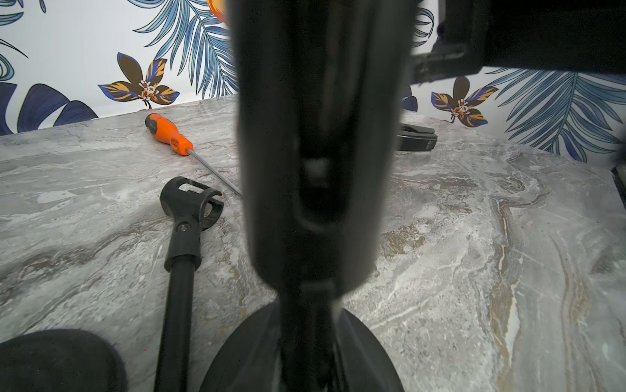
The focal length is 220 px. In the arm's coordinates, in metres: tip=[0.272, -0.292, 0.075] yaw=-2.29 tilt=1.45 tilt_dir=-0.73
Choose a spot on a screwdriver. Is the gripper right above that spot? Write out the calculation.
Screwdriver: at (159, 125)
Spot straight below the gripper: (300, 373)
Error right in the image ~ -0.213 m
Error up in the image ~ 0.260 m
Image right, in the arm's axes = (cos(yaw), sin(yaw)) = (cos(-2.29), sin(-2.29)) = (-0.659, -0.752)
Image up, in the arm's axes = (-sin(yaw), cos(yaw)) = (0.752, -0.659)
Move = error right * image right + error up * image up = -0.213 * (-0.659, -0.752) + 0.260 * (0.752, -0.659) = (0.336, -0.011) m
Target = tip + move = (0.272, -0.292) + (0.336, -0.011) = (0.608, -0.303) m
Distance to move = sqrt(0.336**2 + (-0.011)**2) = 0.336 m
Lined up (within 0.02 m)? 0.336 >= 0.02, so no
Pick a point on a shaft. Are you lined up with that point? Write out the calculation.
Shaft: at (231, 185)
Spot straight below the gripper: (300, 373)
Error right in the image ~ -0.087 m
Error up in the image ~ 0.169 m
Image right, in the arm's axes = (cos(yaw), sin(yaw)) = (cos(-2.29), sin(-2.29)) = (-0.659, -0.752)
Image up, in the arm's axes = (-sin(yaw), cos(yaw)) = (0.752, -0.659)
Move = error right * image right + error up * image up = -0.087 * (-0.659, -0.752) + 0.169 * (0.752, -0.659) = (0.184, -0.046) m
Target = tip + move = (0.272, -0.292) + (0.184, -0.046) = (0.456, -0.338) m
Distance to move = sqrt(0.184**2 + (-0.046)**2) = 0.190 m
Lined up (within 0.02 m)? 0.190 >= 0.02, so no
